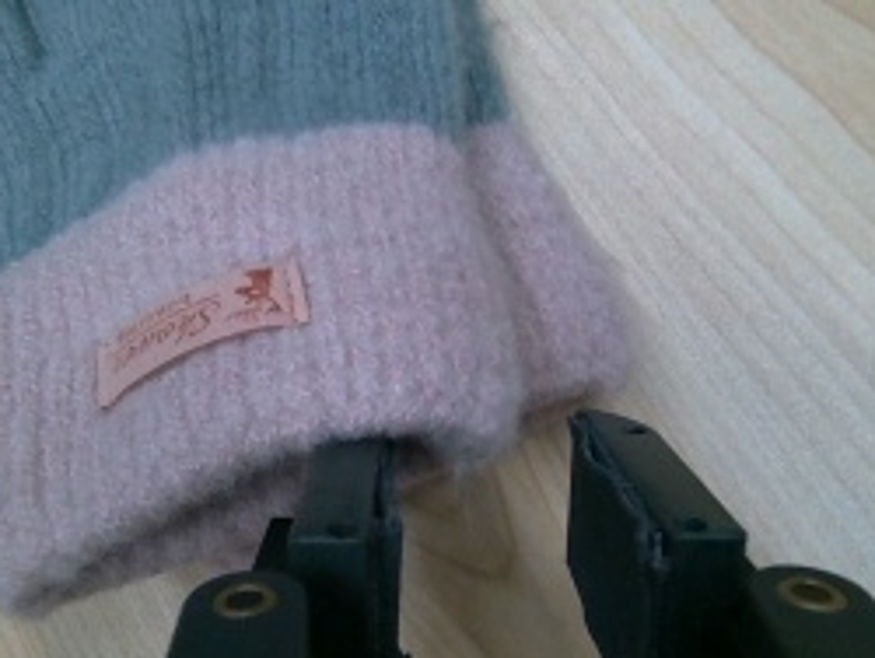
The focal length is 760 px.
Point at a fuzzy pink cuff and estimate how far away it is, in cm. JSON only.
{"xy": [253, 334], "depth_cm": 11.0}
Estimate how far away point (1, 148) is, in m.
0.145
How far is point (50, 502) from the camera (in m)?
0.113
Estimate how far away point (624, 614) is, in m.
0.080
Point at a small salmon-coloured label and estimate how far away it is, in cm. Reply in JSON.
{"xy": [204, 334], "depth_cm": 11.1}
